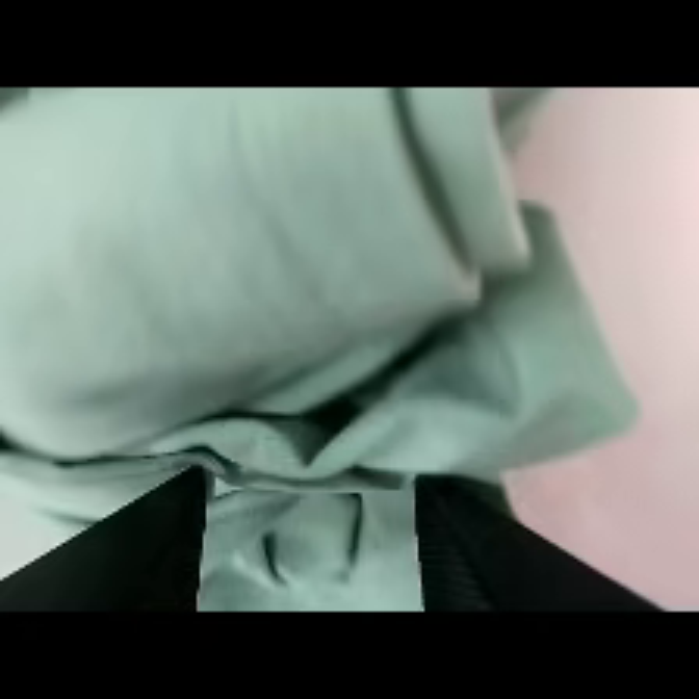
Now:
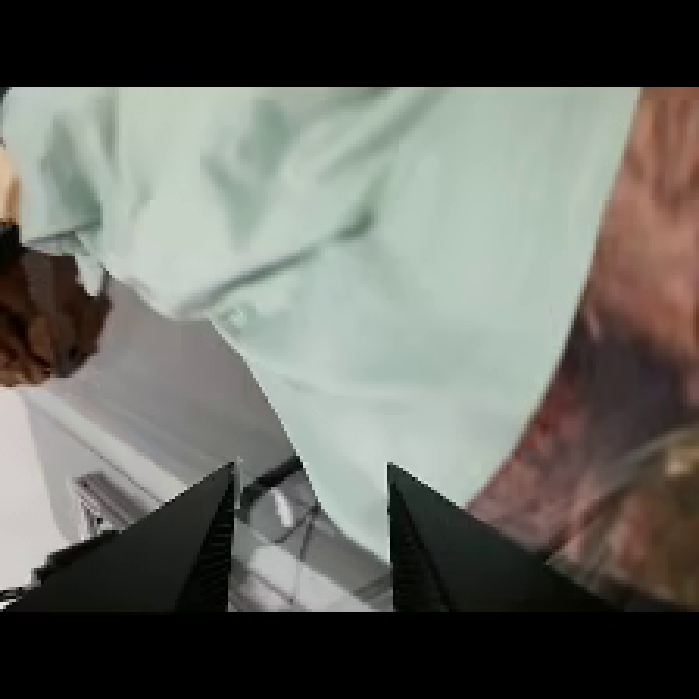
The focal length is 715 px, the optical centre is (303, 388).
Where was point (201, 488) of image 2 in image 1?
on the gripper
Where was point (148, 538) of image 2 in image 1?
on the gripper
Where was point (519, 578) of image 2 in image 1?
on the gripper
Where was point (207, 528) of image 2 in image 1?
on the gripper
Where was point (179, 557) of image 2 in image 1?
on the gripper
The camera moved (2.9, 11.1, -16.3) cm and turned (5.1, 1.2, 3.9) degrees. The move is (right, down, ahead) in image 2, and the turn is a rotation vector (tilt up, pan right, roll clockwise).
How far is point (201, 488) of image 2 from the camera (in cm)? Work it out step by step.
Match in image 1: it moves with the camera, so can't triangulate
Depth by eye ≈ 17.5 cm
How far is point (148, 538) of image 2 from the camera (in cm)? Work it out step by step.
Match in image 1: it moves with the camera, so can't triangulate
Depth by eye ≈ 14.5 cm
